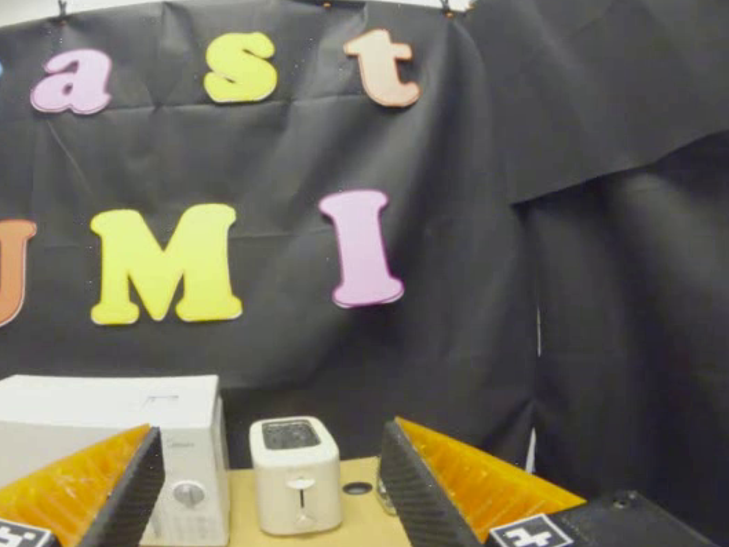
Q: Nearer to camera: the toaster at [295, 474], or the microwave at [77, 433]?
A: the microwave
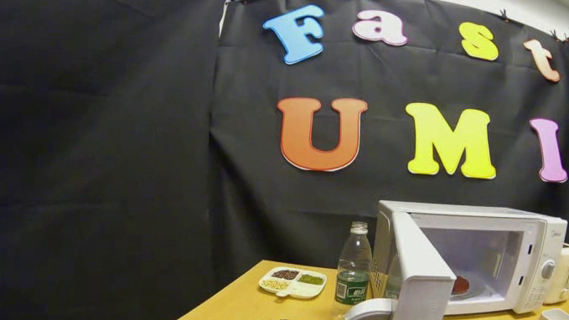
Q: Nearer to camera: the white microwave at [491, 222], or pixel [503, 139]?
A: the white microwave at [491, 222]
